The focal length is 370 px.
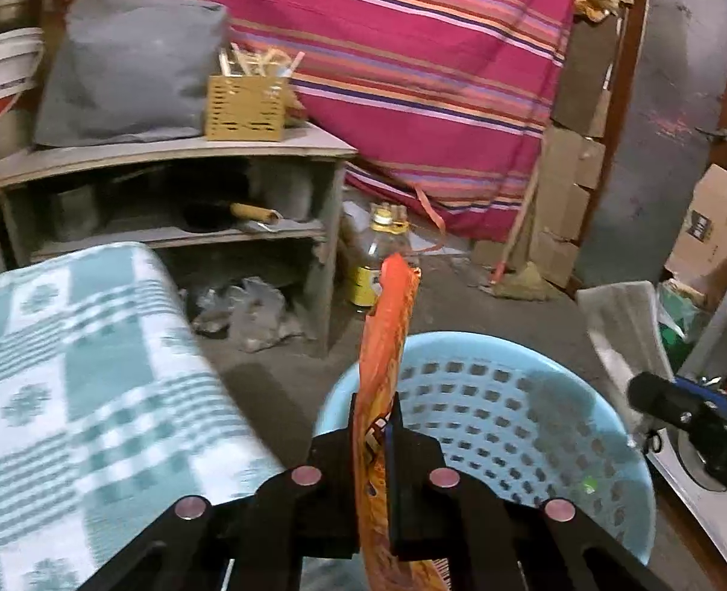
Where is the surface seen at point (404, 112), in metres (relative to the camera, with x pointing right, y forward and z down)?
(0.121, 1.044, -0.564)

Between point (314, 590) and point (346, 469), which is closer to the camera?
point (346, 469)

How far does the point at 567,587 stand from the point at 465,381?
0.287 metres

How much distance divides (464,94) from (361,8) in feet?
1.478

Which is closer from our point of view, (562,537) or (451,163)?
(562,537)

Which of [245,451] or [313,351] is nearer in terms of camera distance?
[245,451]

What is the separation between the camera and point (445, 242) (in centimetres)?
154.5

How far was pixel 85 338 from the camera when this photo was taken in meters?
0.254

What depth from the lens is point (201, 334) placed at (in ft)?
3.069

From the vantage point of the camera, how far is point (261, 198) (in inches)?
33.05

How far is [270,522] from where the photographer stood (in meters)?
0.059

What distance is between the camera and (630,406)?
5.78 inches

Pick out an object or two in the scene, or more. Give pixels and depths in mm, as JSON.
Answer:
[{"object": "orange wrapper", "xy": [384, 364], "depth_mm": 110}]

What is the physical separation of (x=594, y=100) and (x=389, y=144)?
964 millimetres

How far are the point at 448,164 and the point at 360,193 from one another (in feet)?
1.062

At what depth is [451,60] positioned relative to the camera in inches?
39.07

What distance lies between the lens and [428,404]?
327 mm

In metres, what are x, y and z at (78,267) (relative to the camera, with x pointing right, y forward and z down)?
(-0.323, 0.329, -0.036)
